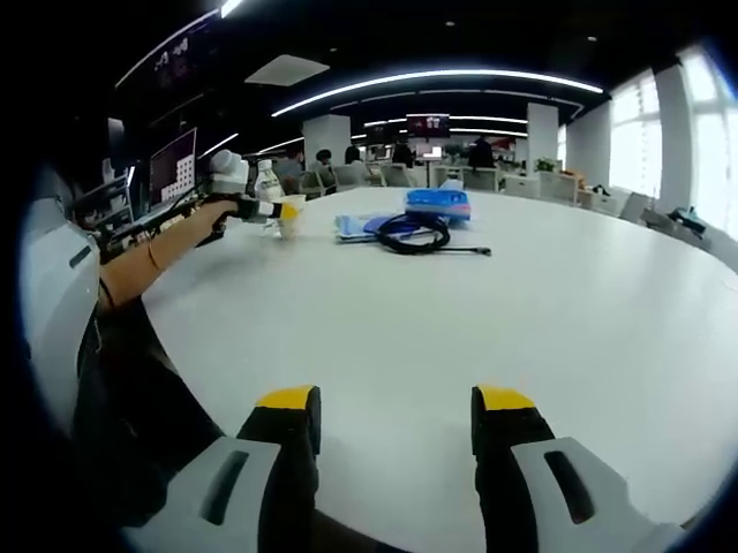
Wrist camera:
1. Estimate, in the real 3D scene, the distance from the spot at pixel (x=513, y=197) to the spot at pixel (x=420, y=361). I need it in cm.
105.7
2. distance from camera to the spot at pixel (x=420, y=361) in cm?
17.9
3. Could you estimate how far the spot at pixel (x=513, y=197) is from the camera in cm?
96.2
